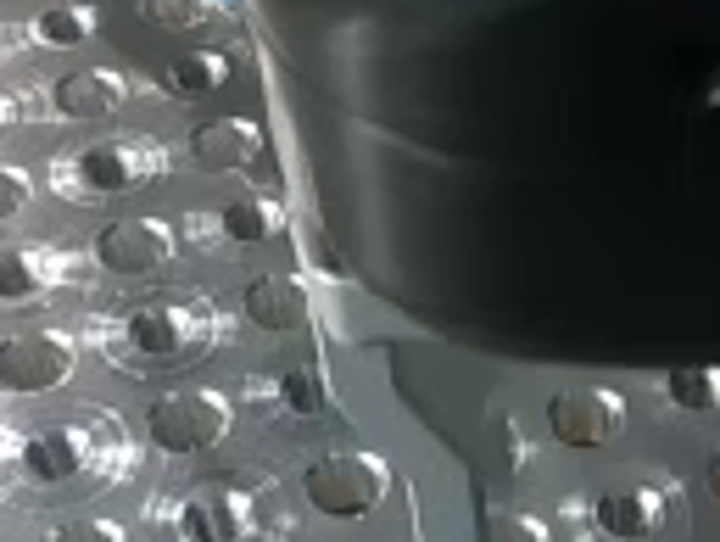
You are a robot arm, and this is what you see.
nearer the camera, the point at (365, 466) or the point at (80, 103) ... The point at (365, 466)
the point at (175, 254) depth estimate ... 0.215 m
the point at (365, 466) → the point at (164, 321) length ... 0.033 m
